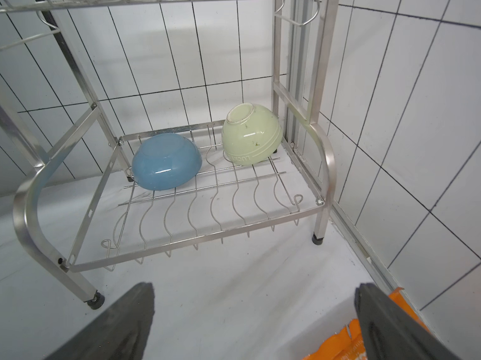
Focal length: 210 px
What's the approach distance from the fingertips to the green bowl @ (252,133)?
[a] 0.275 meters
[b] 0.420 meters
[a] 0.275 meters
